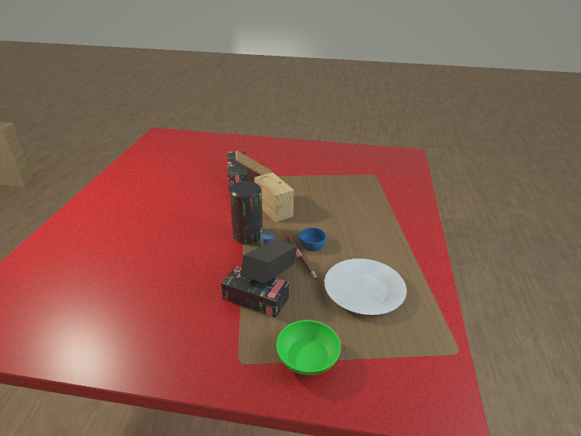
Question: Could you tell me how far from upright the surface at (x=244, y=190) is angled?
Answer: 90°

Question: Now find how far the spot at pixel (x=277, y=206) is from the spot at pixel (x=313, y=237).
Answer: 11.1 cm

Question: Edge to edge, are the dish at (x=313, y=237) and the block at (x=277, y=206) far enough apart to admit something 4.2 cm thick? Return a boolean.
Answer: true

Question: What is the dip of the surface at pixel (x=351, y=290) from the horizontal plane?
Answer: 0°

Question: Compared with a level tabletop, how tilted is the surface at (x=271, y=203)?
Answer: 90°

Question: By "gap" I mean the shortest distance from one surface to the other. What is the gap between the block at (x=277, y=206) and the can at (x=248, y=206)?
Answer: 4.6 cm

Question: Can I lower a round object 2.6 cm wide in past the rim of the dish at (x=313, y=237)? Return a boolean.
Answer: true

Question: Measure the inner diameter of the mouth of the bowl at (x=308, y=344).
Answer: 9.5 cm

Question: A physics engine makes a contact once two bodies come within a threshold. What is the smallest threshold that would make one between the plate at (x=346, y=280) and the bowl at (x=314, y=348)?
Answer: 6.4 cm

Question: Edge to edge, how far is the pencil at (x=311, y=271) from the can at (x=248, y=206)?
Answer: 5.3 cm

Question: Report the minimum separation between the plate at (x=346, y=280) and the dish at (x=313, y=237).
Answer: 6.3 cm

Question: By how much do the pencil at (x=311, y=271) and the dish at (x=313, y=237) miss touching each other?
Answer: 1.0 cm

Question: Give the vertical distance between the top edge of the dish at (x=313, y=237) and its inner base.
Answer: 2.1 cm

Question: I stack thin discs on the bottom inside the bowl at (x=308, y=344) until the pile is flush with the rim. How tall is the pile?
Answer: 2.4 cm

